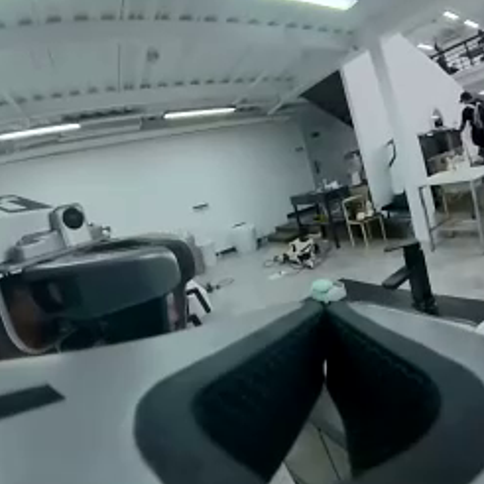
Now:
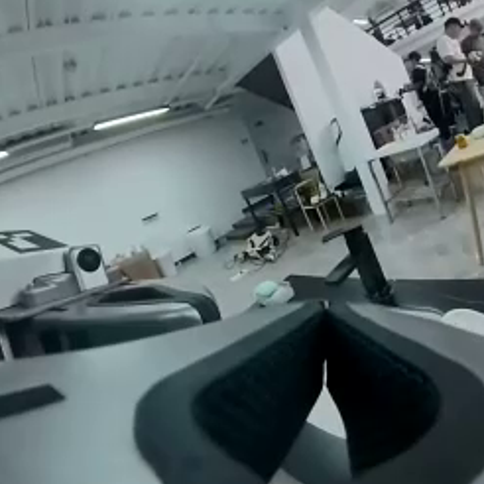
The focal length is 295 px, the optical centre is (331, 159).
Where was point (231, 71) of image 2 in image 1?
[297, 82]
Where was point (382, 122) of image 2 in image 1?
[437, 151]
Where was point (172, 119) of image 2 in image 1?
[236, 118]
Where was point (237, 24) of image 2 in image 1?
[311, 40]
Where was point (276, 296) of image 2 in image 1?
[330, 293]
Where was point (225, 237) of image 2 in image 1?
[267, 237]
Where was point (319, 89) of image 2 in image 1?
[381, 110]
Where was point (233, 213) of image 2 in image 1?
[278, 216]
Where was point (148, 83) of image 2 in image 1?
[220, 83]
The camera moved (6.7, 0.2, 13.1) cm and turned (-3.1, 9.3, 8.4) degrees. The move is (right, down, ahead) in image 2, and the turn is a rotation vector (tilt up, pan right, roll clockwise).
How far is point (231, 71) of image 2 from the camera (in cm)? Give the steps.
In image 1: (297, 82)
Lens distortion: too large to triangulate
Depth ≈ 447.0 cm
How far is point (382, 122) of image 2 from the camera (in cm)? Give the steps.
In image 1: (437, 151)
Lens distortion: small
With the camera's turn undone = (437, 151) rotated by (3.1, -9.3, -8.4) degrees = (383, 124)
Disparity in y = 124 - 122 = 2 px, too small to triangulate
Depth ≈ 415.7 cm
